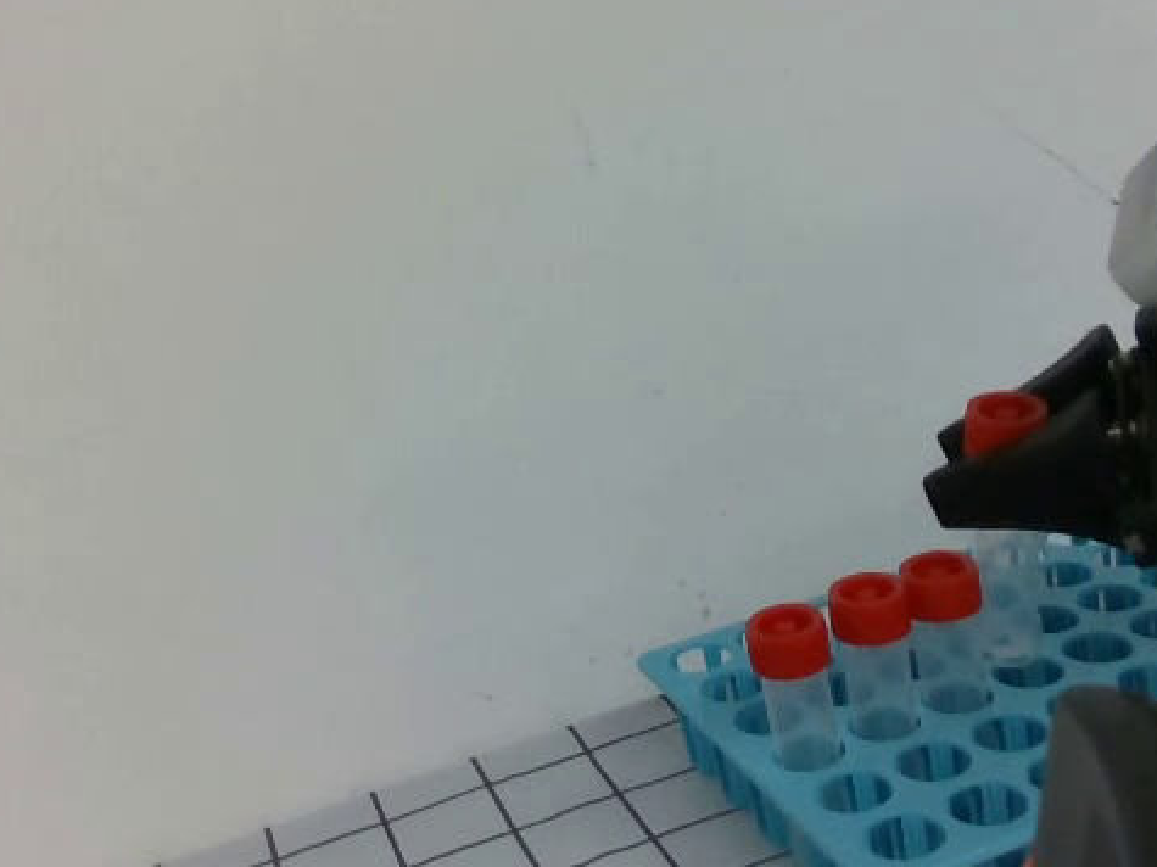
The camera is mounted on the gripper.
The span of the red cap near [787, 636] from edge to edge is 1.1 in.
